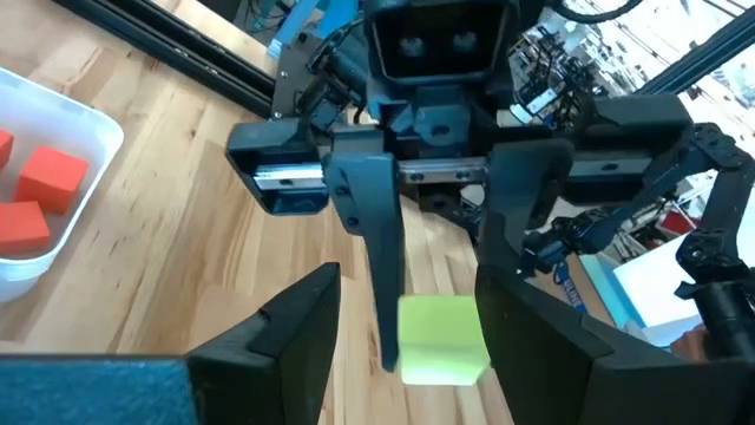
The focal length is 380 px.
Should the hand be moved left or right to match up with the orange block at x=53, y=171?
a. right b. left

b

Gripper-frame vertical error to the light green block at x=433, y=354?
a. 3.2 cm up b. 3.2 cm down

b

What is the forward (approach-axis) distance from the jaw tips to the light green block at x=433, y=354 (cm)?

0.8 cm

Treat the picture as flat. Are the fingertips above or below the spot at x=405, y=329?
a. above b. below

a

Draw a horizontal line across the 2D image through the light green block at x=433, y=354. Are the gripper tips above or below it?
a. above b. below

a

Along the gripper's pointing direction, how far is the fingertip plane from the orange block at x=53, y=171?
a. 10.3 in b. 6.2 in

b

